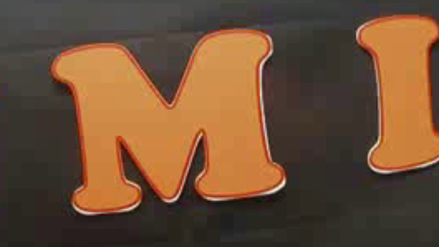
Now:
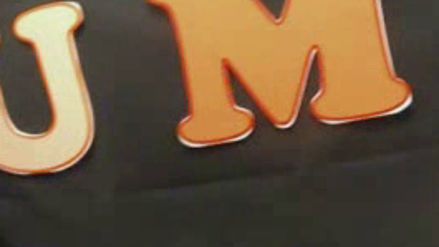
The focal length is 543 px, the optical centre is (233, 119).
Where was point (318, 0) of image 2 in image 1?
[207, 90]
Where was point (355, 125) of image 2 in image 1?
[233, 202]
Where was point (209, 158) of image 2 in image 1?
[99, 225]
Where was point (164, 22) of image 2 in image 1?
[67, 98]
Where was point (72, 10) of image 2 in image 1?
out of view
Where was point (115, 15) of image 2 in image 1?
[22, 87]
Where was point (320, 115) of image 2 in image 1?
[202, 192]
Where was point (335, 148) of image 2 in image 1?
[214, 222]
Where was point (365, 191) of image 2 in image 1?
out of view
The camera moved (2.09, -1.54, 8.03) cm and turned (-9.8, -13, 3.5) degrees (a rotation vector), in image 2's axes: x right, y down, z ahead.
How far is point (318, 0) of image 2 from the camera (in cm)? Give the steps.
Same point in image 1: (207, 90)
Lens distortion: too large to triangulate
Depth ≈ 82.5 cm
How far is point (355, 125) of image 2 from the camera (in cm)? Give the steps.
Same point in image 1: (233, 202)
Lens distortion: too large to triangulate
Depth ≈ 87.0 cm
